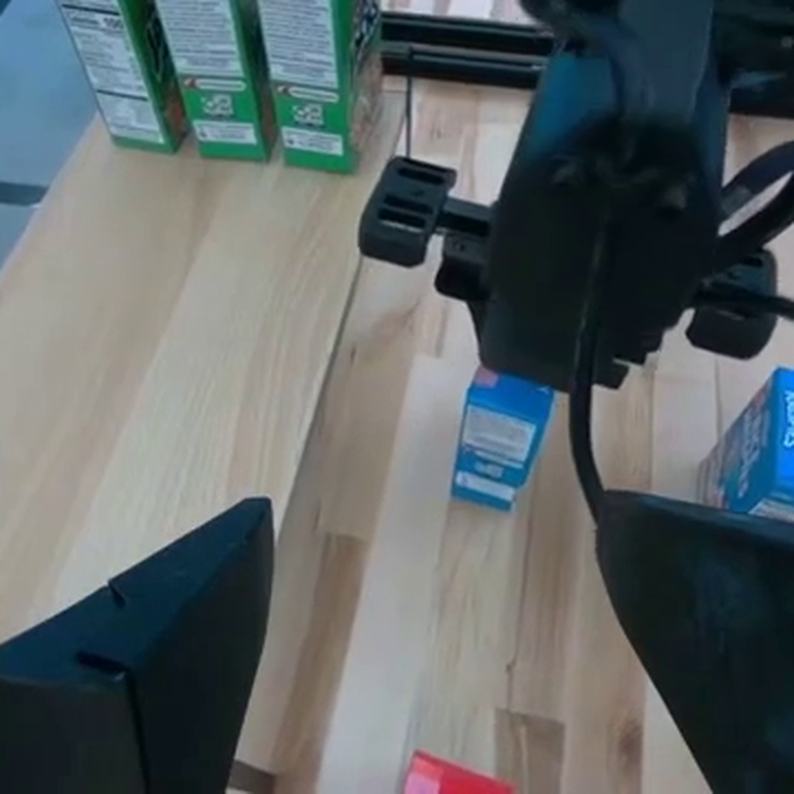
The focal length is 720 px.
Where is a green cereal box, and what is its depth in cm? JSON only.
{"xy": [215, 40], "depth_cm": 36.3}
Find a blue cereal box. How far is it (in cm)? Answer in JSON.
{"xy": [784, 473], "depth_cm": 34.9}
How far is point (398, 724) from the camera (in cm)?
40.7
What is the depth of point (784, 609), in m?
0.065
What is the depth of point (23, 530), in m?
0.317
